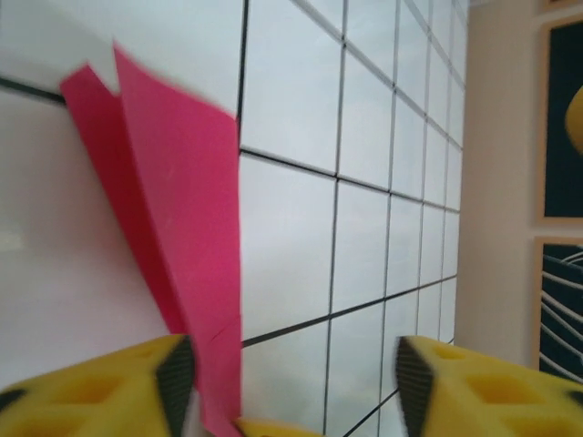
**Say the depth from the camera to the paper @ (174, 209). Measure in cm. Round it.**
I'd estimate 15 cm.

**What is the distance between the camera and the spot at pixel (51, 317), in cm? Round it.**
Close to 12 cm.

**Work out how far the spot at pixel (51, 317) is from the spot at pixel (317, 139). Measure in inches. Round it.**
7 in or so.

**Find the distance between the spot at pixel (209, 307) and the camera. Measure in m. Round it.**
Roughly 0.17 m from the viewpoint.

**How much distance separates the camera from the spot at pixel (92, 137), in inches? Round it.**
5 in.

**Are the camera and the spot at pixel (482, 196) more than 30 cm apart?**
yes

